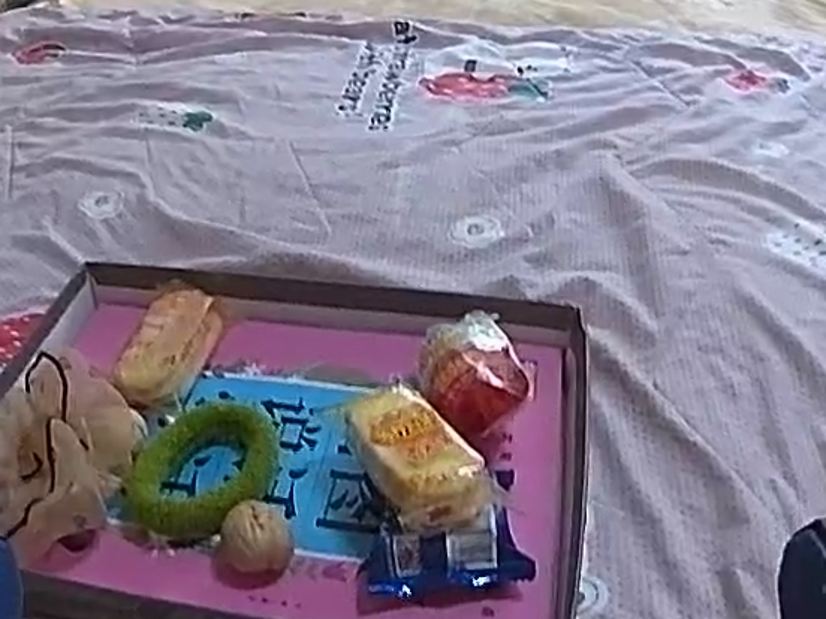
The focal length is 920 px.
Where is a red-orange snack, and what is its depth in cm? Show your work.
Position in the image: (476, 382)
Edges: (433, 327), (511, 415)
Size in pixels = √((511 - 433)² + (415 - 327)²) = 118 px
Real size ≈ 6.0 cm
Depth = focal length · real size / size in pixels = 920 · 6.0 / 118 = 46.8 cm
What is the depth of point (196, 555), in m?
0.404
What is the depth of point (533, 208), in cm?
64.0
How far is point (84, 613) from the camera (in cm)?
36.6
